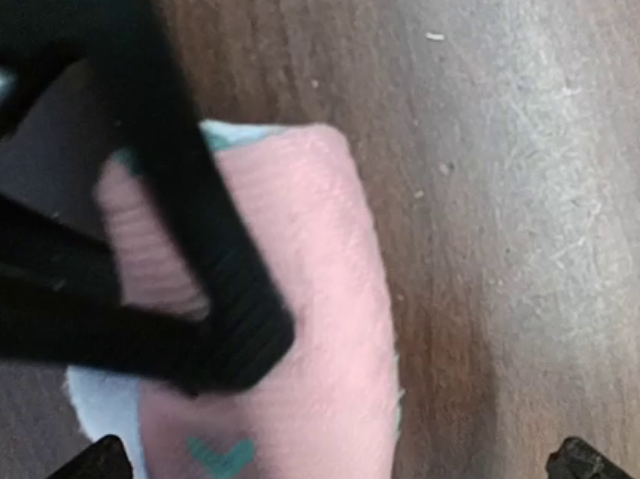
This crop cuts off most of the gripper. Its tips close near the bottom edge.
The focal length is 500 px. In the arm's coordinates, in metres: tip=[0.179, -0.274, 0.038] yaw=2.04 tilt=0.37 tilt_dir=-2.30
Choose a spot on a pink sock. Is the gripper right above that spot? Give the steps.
Pink sock: at (273, 470)
Spot straight below the gripper: (340, 474)
Error right in the image ~ -0.012 m
Error up in the image ~ 0.006 m
Image right, in the arm's axes = (cos(yaw), sin(yaw)) = (cos(2.04), sin(2.04)) = (-0.452, 0.892)
Image up, in the arm's axes = (-sin(yaw), cos(yaw)) = (-0.892, -0.452)
Move = error right * image right + error up * image up = -0.012 * (-0.452, 0.892) + 0.006 * (-0.892, -0.452) = (0.000, -0.013) m
New position = tip + move = (0.179, -0.274) + (0.000, -0.013) = (0.179, -0.287) m
Length of the move = sqrt(0.000**2 + (-0.013)**2) = 0.013 m
Lined up (within 0.02 m)? 0.013 < 0.02, so yes
